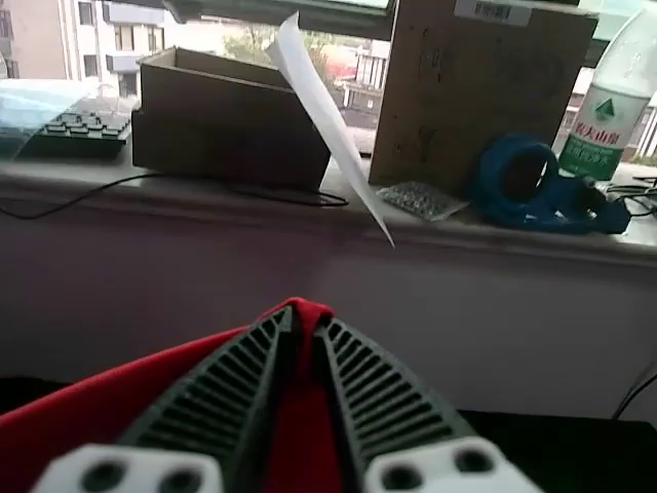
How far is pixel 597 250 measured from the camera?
0.47 meters

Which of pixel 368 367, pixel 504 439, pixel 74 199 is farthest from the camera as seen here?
pixel 504 439

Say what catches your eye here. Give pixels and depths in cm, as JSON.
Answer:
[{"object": "bottle", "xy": [612, 104], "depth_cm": 48.6}]

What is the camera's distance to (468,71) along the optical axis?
447mm

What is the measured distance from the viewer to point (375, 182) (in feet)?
1.64

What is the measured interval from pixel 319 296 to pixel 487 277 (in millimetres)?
178

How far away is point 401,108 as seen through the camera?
18.20 inches

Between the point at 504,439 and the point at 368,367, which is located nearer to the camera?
the point at 368,367

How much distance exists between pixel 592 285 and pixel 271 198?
0.35 meters

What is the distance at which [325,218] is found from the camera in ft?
1.45

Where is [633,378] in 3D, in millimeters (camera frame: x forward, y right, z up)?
(574, 363, -163)

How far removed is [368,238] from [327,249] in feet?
0.14

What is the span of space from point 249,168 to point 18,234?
0.745 ft

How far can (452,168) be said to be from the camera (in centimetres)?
49.2

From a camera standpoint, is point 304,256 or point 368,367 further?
point 304,256

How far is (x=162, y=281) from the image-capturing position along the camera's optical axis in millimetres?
474

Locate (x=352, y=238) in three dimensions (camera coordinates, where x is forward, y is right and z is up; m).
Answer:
(0.458, 0.012, 0.008)

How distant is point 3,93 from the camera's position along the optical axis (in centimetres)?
54.6
